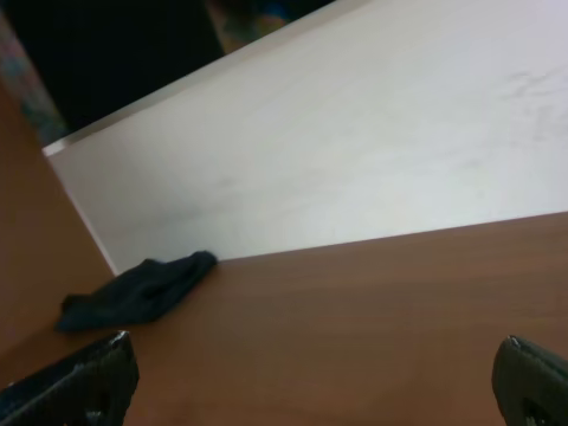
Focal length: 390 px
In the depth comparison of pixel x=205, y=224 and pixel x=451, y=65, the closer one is pixel x=451, y=65.
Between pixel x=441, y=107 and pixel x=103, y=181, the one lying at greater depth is pixel x=103, y=181.
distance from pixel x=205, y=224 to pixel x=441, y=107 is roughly 0.56 metres
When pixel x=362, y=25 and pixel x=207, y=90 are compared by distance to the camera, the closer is pixel x=362, y=25.
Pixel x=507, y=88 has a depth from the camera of 0.50 metres.
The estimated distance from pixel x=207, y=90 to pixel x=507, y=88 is 0.51 metres.
